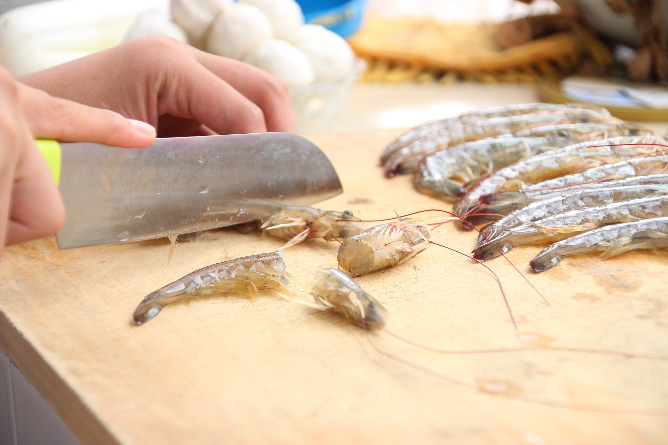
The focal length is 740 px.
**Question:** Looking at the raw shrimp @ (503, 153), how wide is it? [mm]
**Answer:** 18

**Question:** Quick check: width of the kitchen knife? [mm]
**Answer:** 47

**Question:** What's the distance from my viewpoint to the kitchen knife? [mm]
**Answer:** 373

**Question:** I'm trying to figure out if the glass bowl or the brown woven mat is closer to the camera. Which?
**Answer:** glass bowl

